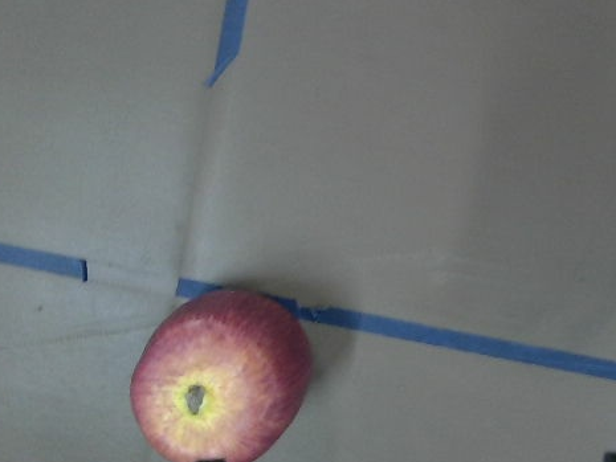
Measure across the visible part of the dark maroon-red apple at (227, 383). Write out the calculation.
True size ≈ 6.7 cm
Edge pixels: (150, 340), (292, 419)
Size in the image = √((292 − 150)² + (419 − 340)²) = 162 px
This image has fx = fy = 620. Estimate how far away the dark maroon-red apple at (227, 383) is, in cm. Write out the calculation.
Depth = focal length × true size ÷ size in the image = 620 × 6.7 ÷ 162 = 25.6 cm
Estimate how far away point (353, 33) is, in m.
0.290
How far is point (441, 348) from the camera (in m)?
0.312
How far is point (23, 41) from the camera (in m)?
0.288
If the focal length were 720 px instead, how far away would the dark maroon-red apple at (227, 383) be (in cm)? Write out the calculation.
Depth = focal length × true size ÷ size in the image = 720 × 6.7 ÷ 162 = 29.8 cm
